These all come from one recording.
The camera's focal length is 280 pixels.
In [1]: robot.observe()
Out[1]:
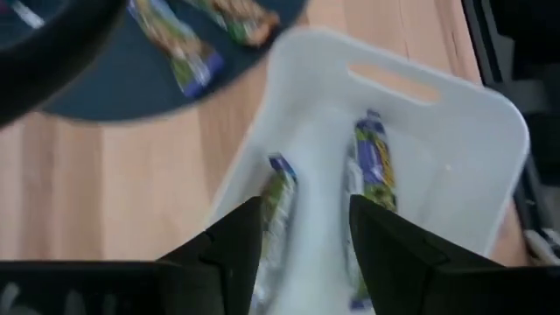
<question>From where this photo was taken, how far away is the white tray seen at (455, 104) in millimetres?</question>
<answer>roughly 173 millimeters</answer>
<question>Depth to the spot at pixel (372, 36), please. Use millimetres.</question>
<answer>roughly 245 millimeters</answer>
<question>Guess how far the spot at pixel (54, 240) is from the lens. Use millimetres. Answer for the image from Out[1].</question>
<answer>roughly 225 millimeters</answer>
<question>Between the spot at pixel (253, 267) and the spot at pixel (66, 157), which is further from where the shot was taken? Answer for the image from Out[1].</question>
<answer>the spot at pixel (66, 157)</answer>
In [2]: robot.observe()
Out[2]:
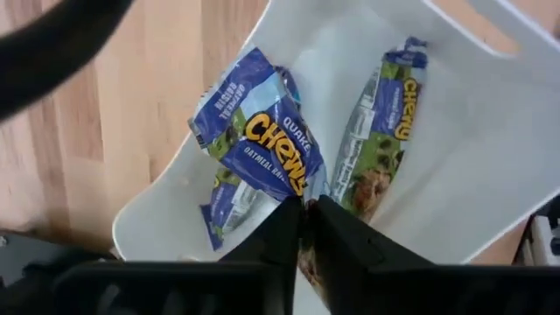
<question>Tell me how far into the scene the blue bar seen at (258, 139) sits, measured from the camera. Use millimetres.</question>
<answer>roughly 110 millimeters</answer>
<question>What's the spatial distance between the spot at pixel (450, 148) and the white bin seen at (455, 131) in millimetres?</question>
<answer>roughly 11 millimeters</answer>
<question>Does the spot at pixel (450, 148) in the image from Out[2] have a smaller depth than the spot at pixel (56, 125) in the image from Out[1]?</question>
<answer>yes</answer>
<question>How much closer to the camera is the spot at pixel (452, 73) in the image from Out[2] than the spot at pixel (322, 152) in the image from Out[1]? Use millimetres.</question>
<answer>51 millimeters</answer>
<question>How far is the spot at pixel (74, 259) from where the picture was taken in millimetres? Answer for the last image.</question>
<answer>roughly 248 millimeters</answer>
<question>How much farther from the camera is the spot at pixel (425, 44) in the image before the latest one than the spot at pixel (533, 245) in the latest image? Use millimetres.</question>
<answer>58 millimeters</answer>
